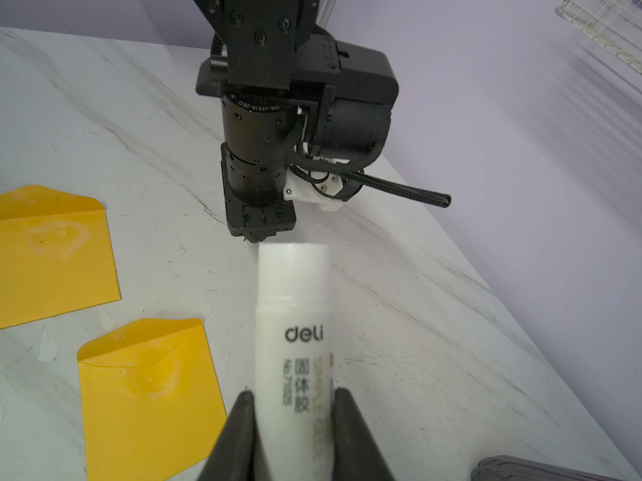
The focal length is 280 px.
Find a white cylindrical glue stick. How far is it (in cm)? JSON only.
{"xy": [292, 323], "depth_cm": 7.7}
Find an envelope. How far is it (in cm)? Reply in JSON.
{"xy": [152, 403], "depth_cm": 25.7}
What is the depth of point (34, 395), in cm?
23.1
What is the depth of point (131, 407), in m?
0.25
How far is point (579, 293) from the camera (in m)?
0.45
